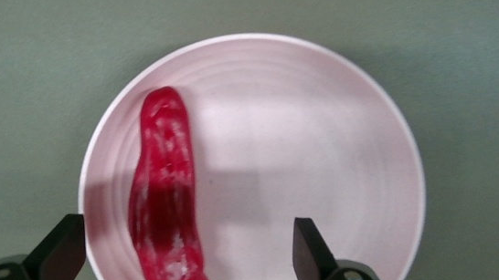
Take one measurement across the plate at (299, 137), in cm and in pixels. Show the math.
True size ≈ 19.5 cm
Edge pixels: (81, 176), (423, 176)
Size in the image = 423 - 81 = 342 px
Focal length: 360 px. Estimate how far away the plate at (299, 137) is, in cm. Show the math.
Distance = focal length * true size / size in the image = 360 * 19.5 / 342 = 20.5 cm
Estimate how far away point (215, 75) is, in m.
0.215
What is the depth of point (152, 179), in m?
0.194
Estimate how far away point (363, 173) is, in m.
0.221
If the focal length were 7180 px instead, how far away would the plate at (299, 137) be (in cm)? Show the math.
Distance = focal length * true size / size in the image = 7180 * 19.5 / 342 = 409.4 cm
